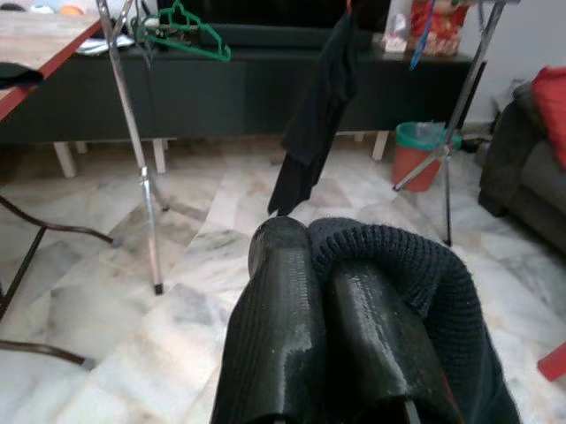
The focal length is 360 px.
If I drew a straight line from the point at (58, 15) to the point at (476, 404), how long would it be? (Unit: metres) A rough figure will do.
1.26
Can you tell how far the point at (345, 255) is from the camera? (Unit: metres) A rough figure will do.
0.07
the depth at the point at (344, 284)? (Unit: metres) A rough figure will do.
0.07
